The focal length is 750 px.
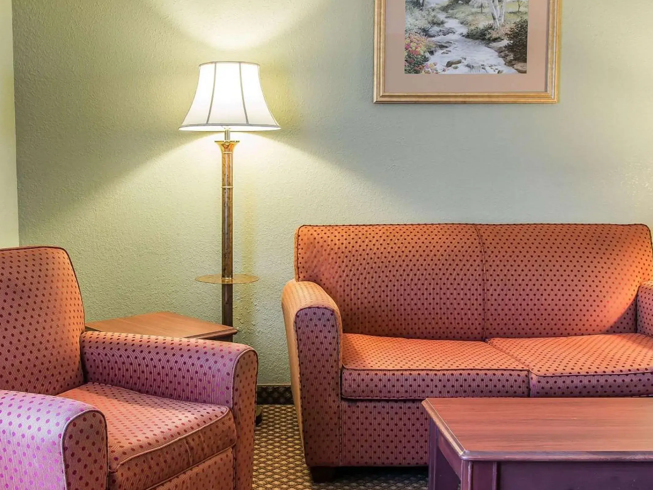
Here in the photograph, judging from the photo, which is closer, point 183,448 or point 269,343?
point 183,448

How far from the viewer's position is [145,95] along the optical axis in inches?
137

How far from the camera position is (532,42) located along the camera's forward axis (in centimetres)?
355

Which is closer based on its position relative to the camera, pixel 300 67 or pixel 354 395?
pixel 354 395

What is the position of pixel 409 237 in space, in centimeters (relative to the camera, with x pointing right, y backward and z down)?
(37, -334, -3)

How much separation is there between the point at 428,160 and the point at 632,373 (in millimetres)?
1375

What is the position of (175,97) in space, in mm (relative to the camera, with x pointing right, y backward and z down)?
(-709, -3491, -692)

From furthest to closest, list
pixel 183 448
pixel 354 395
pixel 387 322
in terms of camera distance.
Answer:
1. pixel 387 322
2. pixel 354 395
3. pixel 183 448

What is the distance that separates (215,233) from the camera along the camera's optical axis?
3558 mm

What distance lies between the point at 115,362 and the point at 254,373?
459 mm

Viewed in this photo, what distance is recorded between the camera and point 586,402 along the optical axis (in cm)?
229

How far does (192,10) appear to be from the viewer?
11.4 feet

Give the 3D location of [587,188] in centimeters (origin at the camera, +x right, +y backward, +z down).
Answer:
(125, -364, -27)

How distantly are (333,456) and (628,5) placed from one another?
251 centimetres

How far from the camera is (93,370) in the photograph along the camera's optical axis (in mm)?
2335

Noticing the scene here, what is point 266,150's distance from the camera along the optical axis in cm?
353

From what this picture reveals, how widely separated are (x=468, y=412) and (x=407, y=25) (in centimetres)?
203

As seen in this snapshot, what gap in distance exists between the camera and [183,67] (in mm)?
3494

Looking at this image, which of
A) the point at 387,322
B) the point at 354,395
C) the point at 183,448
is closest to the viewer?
the point at 183,448

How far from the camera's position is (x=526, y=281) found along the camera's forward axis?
3309mm

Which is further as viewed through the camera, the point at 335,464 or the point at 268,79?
the point at 268,79

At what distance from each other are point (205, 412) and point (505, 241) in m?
1.82

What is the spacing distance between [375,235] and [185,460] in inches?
65.0
